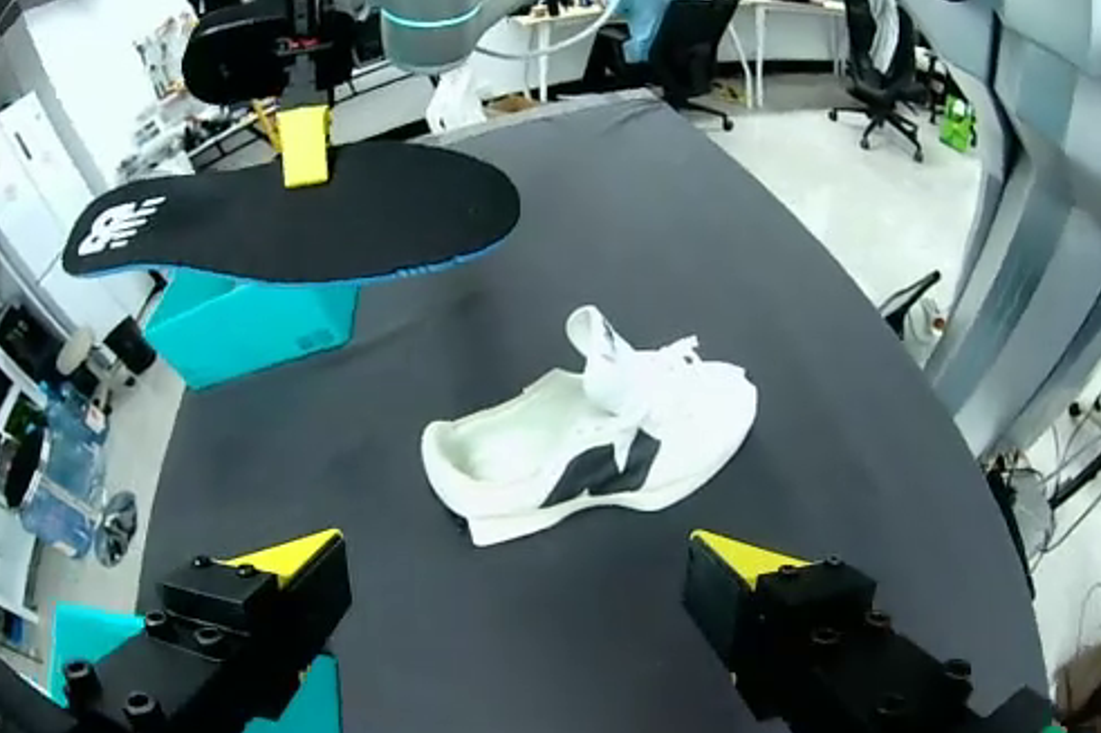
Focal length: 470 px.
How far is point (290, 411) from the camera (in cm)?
54.9
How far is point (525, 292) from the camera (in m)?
0.59
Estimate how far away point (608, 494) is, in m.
0.37
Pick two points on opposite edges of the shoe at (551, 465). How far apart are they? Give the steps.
Actual span ≈ 24.1 cm
Edges: (469, 529), (696, 354)
Apparent span = √((696 − 469)² + (529 − 354)²) = 287 px
